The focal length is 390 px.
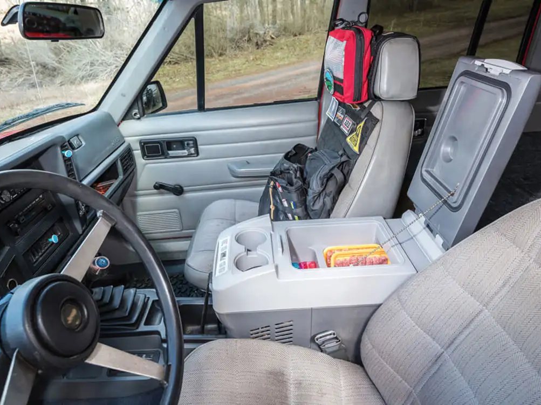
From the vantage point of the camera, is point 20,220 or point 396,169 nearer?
point 20,220

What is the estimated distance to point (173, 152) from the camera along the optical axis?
7.11ft

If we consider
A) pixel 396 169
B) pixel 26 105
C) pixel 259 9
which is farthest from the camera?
pixel 259 9

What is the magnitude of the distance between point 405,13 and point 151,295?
231 centimetres

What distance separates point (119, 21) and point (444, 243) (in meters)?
1.89

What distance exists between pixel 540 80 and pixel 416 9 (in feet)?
6.63

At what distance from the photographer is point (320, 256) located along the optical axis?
4.63ft

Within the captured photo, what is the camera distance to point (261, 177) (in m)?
2.23

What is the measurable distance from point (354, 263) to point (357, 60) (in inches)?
28.6

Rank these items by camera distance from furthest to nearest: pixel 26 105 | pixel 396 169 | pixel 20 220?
pixel 26 105 → pixel 396 169 → pixel 20 220

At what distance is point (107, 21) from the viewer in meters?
1.98

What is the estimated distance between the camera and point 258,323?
125cm

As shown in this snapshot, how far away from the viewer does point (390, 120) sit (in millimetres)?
1422

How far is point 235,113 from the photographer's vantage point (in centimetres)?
217

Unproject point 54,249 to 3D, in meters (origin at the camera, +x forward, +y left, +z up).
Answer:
(1.30, 0.70, -0.15)

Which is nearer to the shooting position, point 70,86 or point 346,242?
point 346,242

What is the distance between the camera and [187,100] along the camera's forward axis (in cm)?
218

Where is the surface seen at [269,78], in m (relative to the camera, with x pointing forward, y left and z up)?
(2.45, 0.01, 0.77)

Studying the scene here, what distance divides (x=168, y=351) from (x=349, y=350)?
0.71 meters

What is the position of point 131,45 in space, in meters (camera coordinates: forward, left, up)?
(1.99, 0.69, 0.79)

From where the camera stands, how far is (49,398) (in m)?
1.26

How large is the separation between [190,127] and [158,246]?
2.40ft

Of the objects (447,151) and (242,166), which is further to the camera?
(242,166)
